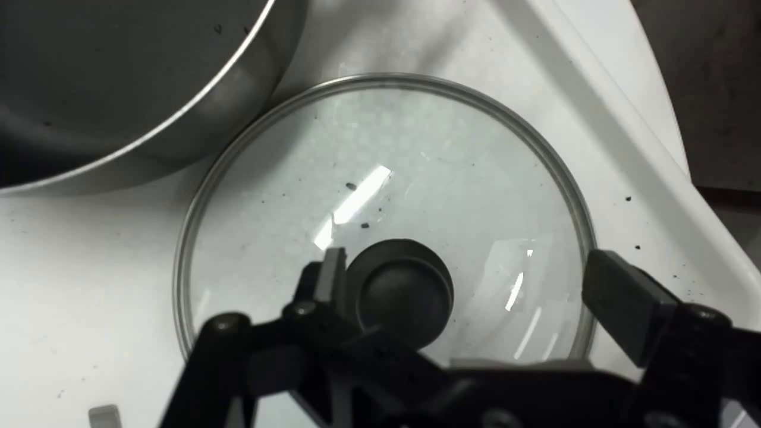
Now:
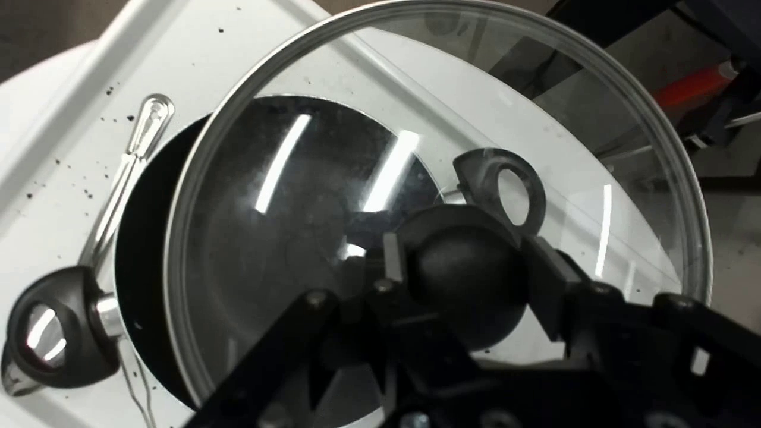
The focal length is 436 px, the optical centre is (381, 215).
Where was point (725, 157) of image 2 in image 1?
[743, 181]
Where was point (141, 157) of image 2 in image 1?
out of view
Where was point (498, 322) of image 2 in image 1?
moved
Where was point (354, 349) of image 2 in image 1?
on the gripper
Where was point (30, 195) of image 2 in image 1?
out of view
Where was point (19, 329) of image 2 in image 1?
out of view
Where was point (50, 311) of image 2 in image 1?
out of view
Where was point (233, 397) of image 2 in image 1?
on the gripper
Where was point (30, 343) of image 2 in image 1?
out of view
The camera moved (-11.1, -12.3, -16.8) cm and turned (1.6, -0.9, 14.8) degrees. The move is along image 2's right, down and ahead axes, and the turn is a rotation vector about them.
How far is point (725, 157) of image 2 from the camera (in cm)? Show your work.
In image 1: (743, 181)
Lens distortion: small
With the camera's turn undone = (743, 181) rotated by (-1.6, 0.9, -14.8) degrees = (733, 100)
Parallax in y = 100 - 157 = -57 px
Pixels from centre = 100 - 215 = -115 px
Depth = (focal length · move down - pixels from centre · move ahead) / parallax = (436 · (-12.3) - (-115) · (-16.8)) / (-57) = (-5362.8 - 1932) / (-57) = -7294.8 / (-57) = 128.0 cm
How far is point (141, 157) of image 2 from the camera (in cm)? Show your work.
In image 1: out of view, so can't triangulate
Estimated depth ≈ 41.5 cm
